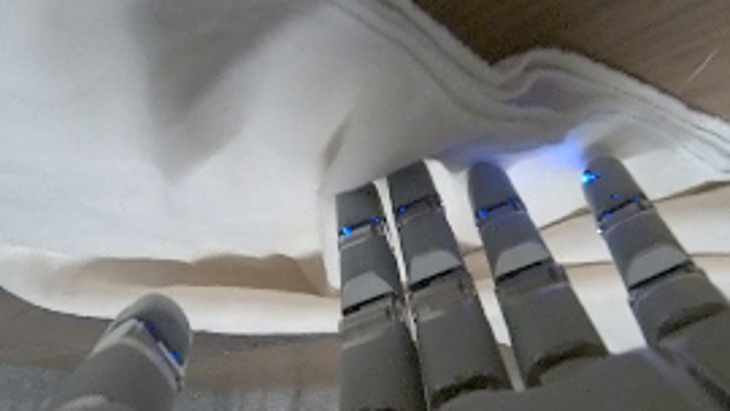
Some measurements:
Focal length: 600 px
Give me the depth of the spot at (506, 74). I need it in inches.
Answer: About 5.8 in.
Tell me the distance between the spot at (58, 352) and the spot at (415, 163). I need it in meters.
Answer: I'd say 0.677 m.
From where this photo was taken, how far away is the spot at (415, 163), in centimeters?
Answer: The camera is 15.8 cm from the spot at (415, 163).
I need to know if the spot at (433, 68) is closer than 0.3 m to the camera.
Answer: Yep
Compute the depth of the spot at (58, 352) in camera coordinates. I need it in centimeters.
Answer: The depth is 69.5 cm.
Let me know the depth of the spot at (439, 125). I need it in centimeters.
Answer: Estimated at 15.1 cm.
